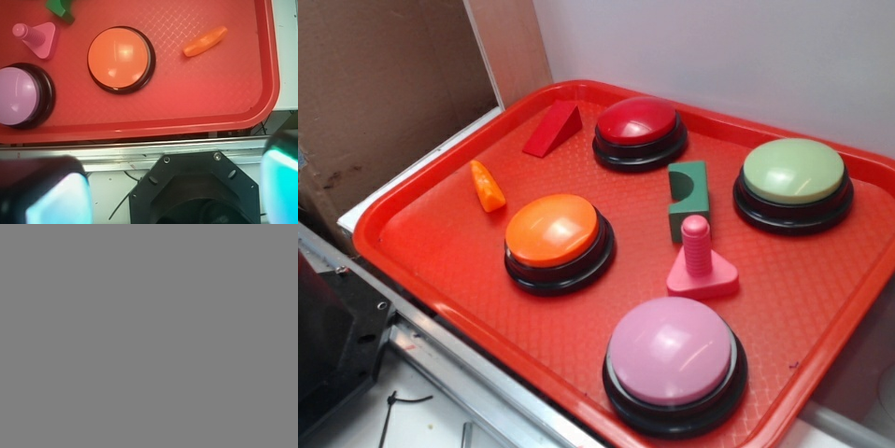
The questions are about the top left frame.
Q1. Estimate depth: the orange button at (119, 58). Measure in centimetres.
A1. Approximately 28.2 cm.

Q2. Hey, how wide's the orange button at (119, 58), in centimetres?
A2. 8.2 cm wide.

